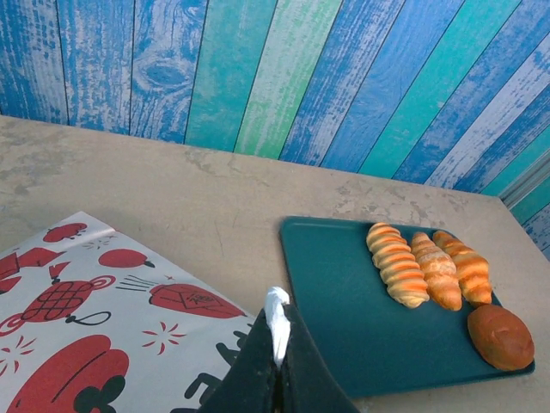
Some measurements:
the spot at pixel (104,35) distance from lens (metres)	0.48
the spot at pixel (241,52) depth estimate (metres)	0.53
straight-line distance the spot at pixel (202,115) to the spot at pixel (426,163) (metres)	0.51
